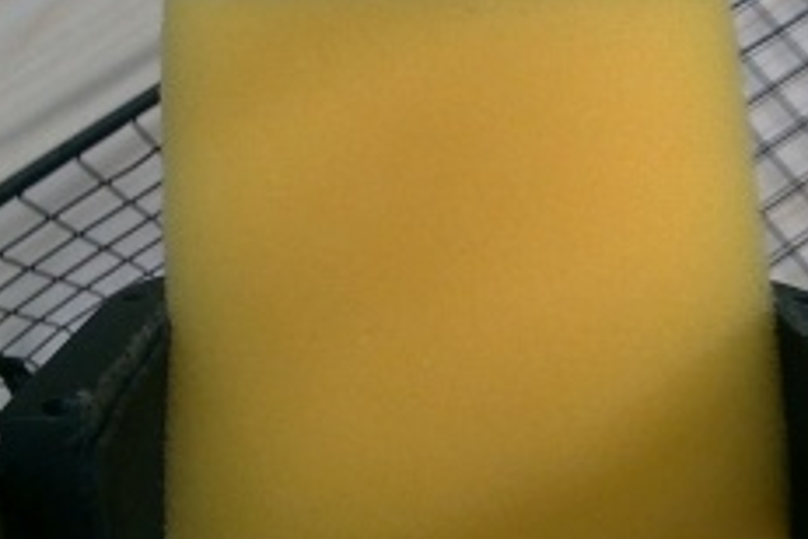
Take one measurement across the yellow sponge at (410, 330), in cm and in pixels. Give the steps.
True size ≈ 6.4 cm
Edges: (172, 334), (770, 326)
Size in pixels = √((770 − 172)² + (334 − 326)²) = 598 px
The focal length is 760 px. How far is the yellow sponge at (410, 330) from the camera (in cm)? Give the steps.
Depth = focal length × true size ÷ size in pixels = 760 × 6.4 ÷ 598 = 8.1 cm
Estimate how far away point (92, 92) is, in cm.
22.6
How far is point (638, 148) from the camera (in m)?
0.083
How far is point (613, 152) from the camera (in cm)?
8.3
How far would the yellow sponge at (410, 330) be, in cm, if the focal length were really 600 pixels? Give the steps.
Depth = focal length × true size ÷ size in pixels = 600 × 6.4 ÷ 598 = 6.4 cm
